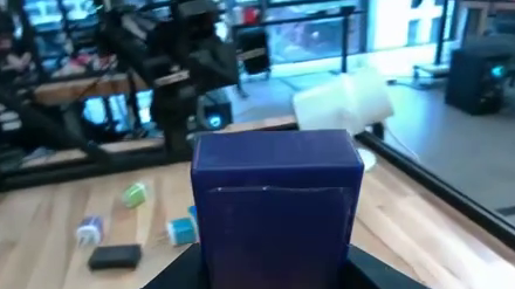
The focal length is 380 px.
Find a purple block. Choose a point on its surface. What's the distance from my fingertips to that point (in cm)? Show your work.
Where the fingertips would meet: pixel (278, 262), depth ≈ 10.9 cm
Purple block: pixel (276, 235), depth ≈ 8.8 cm
Forward = object depth − fingertip depth = 8.8 − 10.9 = -2.1 cm
Right of the fingertips ≈ -0.2 cm
Down from the fingertips ≈ -1.0 cm
Straight-line distance = √(forward² + right² + down²) = √((-2.1)² + (-0.2)² + (-1.0)²) = 2.3 cm
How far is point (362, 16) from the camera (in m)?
4.187
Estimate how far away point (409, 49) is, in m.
4.310
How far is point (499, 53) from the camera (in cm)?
284.7
